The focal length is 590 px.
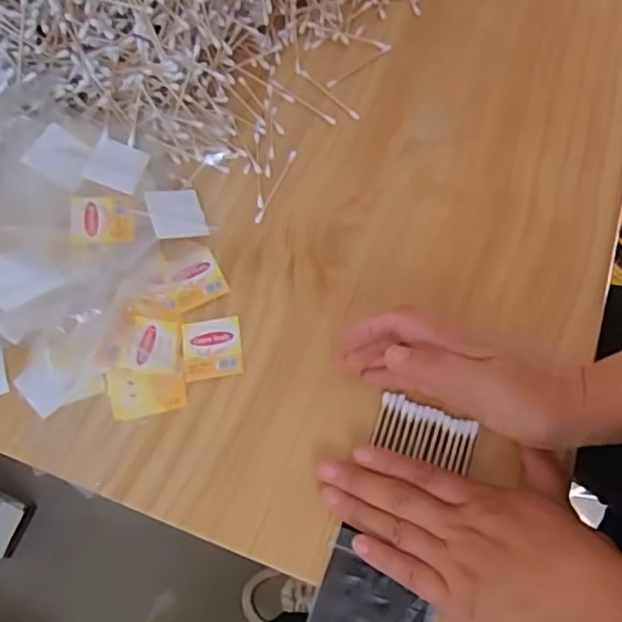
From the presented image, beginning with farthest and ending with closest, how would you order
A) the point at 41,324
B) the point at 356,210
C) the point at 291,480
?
the point at 356,210 → the point at 41,324 → the point at 291,480

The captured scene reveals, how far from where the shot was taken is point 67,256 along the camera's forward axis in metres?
0.413

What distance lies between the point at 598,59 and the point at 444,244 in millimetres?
241

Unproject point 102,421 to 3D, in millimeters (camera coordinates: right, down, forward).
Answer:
(-136, 72, 386)

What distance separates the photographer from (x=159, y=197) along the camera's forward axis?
442 millimetres

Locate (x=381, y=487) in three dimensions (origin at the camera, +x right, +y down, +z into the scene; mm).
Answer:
(40, 101, 341)

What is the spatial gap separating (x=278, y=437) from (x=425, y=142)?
264 mm

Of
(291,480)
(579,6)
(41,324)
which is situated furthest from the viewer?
(579,6)

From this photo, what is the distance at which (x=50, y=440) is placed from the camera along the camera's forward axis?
38.1 centimetres

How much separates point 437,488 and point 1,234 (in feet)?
1.101

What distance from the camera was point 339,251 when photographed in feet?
1.407

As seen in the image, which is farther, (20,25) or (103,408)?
(20,25)

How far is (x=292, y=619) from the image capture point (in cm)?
45.9

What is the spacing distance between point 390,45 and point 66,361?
1.230 ft

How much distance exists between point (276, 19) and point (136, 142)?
18.1cm

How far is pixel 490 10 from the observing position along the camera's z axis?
1.770 feet

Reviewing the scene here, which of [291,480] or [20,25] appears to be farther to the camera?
[20,25]

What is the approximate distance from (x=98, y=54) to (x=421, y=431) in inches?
14.52

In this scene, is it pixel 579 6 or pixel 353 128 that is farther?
pixel 579 6

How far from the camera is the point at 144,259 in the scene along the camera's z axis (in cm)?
42.5

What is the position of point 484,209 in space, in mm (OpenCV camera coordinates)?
(127, -74, 434)

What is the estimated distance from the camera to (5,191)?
0.429 m

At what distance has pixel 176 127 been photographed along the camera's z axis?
469 millimetres
